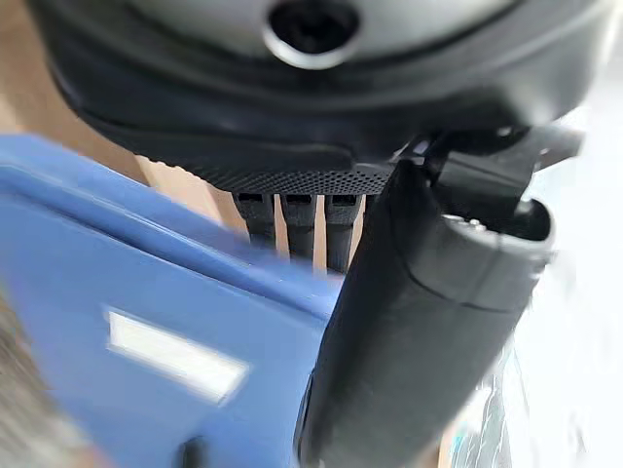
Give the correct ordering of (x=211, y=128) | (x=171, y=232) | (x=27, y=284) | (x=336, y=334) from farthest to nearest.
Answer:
(x=27, y=284)
(x=171, y=232)
(x=336, y=334)
(x=211, y=128)

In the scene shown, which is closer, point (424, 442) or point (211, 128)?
point (211, 128)

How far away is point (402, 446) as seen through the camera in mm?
81

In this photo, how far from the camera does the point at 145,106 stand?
53mm

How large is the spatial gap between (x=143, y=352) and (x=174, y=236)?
9.1 centimetres

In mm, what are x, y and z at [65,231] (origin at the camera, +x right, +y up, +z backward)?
(-111, 6, -126)

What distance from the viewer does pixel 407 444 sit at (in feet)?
0.263

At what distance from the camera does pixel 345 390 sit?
78 mm

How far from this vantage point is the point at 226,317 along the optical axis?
138 millimetres

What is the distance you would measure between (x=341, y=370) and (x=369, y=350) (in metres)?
0.013

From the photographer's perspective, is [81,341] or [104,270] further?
[81,341]

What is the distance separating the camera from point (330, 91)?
0.151 ft

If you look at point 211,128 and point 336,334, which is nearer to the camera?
point 211,128

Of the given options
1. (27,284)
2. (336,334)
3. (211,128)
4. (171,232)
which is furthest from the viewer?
(27,284)

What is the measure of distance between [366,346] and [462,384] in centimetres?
2.3

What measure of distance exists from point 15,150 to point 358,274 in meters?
0.159

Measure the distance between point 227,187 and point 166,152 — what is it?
0.034 m

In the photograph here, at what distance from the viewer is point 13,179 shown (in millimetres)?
120

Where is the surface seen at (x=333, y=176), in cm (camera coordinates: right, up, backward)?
(0.3, 1.9, -8.4)

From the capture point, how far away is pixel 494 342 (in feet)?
0.197

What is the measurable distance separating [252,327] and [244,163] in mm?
95

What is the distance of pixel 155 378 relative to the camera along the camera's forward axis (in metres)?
0.187

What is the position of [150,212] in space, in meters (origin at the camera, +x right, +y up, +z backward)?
(-0.075, 0.014, -0.127)
